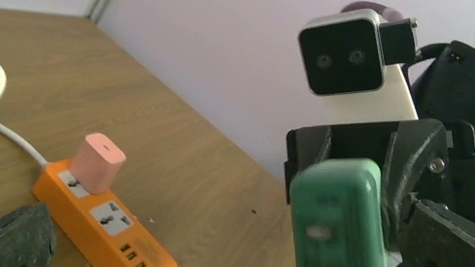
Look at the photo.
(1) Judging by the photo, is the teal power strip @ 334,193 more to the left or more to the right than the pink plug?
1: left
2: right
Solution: 2: right
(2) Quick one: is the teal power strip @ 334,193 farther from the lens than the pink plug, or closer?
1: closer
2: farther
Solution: 1: closer
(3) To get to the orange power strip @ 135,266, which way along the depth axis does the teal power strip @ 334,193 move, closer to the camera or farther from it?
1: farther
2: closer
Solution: 1: farther
